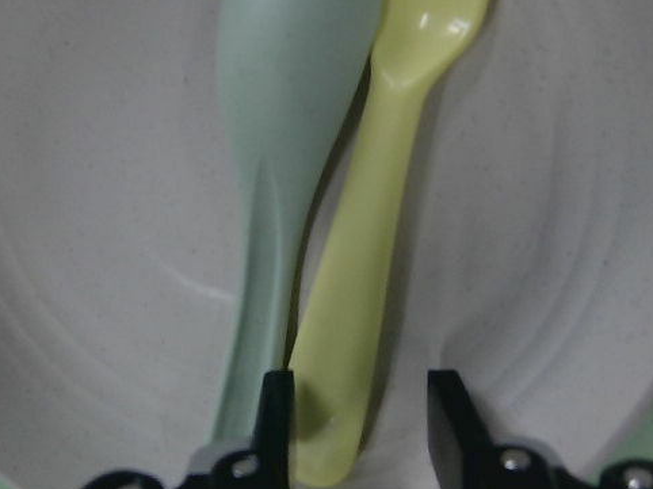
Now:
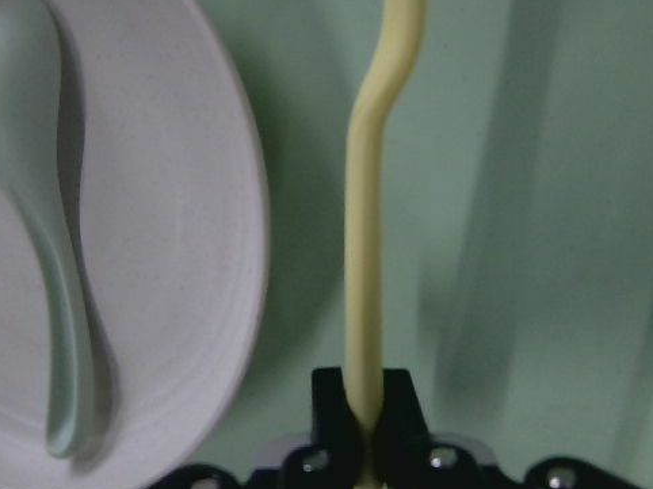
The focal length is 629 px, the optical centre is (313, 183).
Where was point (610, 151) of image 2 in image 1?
out of view
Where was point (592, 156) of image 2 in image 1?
out of view
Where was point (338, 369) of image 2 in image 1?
on the gripper
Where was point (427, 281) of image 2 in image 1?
out of view
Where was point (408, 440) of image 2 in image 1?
on the gripper
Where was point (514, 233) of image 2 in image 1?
out of view
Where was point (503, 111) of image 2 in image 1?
out of view
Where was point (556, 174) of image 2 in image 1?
out of view
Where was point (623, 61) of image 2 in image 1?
out of view
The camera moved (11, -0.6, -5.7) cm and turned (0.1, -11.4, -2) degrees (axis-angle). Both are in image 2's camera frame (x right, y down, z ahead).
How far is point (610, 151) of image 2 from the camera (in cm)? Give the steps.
In image 1: out of view, so can't triangulate
Depth by eye ≈ 15.0 cm
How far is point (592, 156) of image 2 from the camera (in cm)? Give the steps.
In image 1: out of view, so can't triangulate
Depth by eye ≈ 15.1 cm
